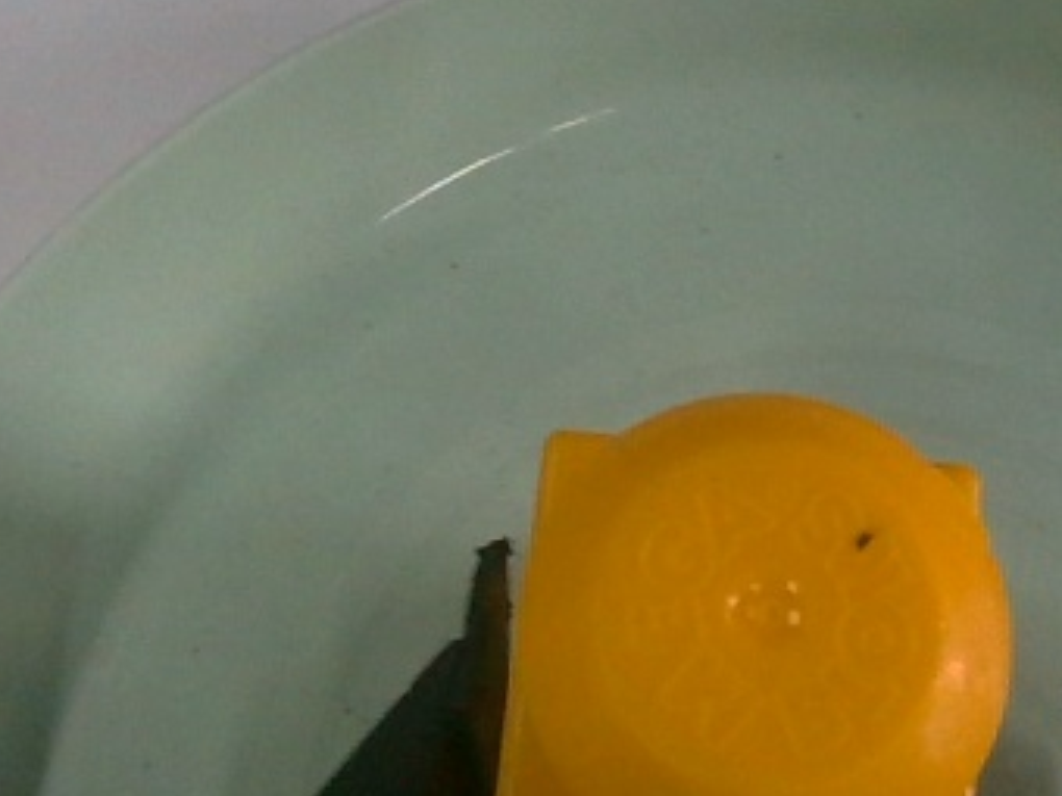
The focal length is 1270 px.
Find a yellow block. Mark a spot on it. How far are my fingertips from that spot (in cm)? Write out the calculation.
Where the fingertips would meet: pixel (786, 689), depth ≈ 10.0 cm
Yellow block: pixel (763, 644), depth ≈ 7.3 cm
Forward = object depth − fingertip depth = 7.3 − 10.0 = -2.7 cm
Right of the fingertips ≈ -0.4 cm
Down from the fingertips ≈ -0.9 cm
Straight-line distance = √(forward² + right² + down²) = √((-2.7)² + (-0.4)² + (-0.9)²) = 2.9 cm
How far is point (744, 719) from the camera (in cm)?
7.1
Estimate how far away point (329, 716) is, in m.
0.117
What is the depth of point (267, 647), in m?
0.118
